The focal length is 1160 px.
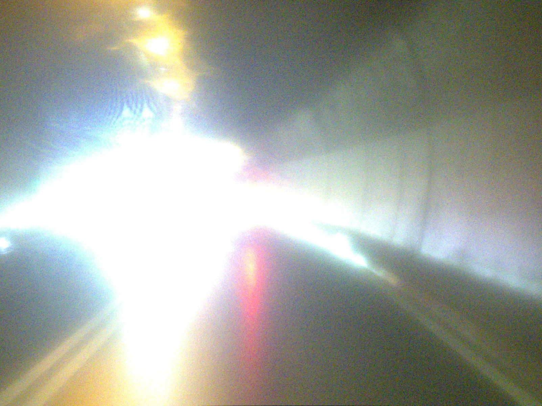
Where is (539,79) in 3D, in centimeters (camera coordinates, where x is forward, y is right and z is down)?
(1463, 339, -156)

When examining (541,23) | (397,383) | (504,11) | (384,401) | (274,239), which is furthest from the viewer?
(274,239)

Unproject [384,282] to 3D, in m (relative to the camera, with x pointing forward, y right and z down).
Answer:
(18.27, 1.79, 1.24)

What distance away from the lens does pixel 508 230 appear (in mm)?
16590

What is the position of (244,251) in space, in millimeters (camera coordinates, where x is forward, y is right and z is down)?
(30340, -697, 1266)

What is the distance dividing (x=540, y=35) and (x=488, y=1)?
2225 millimetres

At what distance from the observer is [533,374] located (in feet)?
29.1

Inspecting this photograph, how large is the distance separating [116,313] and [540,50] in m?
6.19

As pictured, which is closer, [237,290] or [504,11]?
[504,11]

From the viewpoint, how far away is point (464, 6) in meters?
17.7

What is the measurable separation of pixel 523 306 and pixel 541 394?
595 centimetres

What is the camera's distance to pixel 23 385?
844cm

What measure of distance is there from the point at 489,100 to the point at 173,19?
8307 millimetres

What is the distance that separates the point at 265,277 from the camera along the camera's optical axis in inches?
1187

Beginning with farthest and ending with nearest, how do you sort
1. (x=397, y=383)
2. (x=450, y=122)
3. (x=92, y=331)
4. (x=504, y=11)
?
(x=450, y=122)
(x=504, y=11)
(x=92, y=331)
(x=397, y=383)

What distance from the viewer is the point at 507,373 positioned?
921 cm

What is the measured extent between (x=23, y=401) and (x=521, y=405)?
138 inches

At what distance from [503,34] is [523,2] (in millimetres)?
1468

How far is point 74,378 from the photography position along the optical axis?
9.23 meters

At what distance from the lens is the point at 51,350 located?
33.8 ft

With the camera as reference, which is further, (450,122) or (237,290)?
(237,290)

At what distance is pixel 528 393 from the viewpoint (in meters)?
8.47

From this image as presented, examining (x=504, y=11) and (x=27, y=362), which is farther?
(x=504, y=11)
